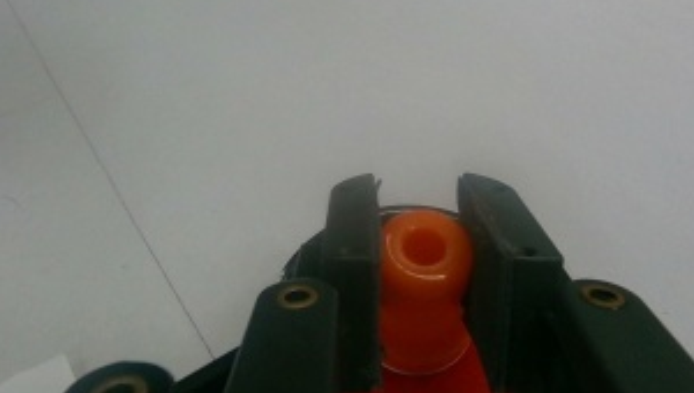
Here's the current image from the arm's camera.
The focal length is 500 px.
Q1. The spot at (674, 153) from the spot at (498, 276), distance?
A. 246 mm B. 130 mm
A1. B

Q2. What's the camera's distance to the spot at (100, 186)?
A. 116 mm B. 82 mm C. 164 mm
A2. C

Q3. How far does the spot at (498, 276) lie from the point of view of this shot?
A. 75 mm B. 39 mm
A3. A

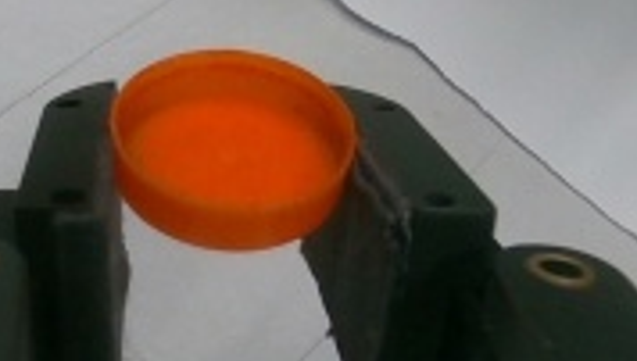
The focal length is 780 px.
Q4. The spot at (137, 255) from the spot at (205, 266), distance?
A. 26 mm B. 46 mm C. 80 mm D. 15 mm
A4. D

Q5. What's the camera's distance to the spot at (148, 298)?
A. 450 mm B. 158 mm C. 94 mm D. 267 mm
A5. B

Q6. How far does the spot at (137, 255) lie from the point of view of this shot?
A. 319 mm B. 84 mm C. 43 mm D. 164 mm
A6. D

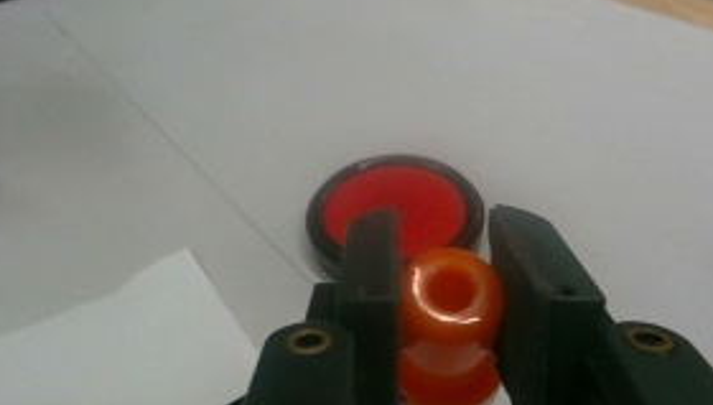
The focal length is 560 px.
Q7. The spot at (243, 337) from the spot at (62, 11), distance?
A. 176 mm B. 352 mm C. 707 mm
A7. B

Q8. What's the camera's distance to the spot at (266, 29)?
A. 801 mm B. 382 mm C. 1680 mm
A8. B

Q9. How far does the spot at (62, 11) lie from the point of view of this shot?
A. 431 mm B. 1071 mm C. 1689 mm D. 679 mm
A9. A

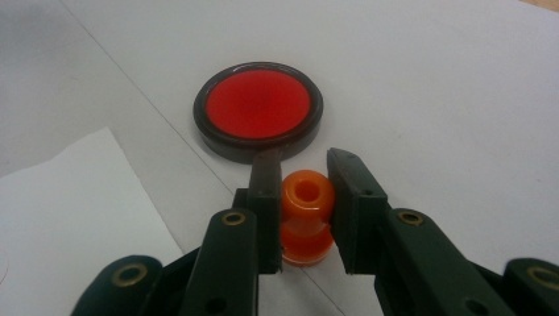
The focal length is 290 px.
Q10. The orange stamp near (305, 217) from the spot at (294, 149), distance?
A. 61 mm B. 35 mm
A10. A

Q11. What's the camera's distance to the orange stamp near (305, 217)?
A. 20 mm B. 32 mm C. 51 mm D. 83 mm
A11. D

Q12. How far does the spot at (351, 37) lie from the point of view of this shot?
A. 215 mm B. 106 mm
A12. A

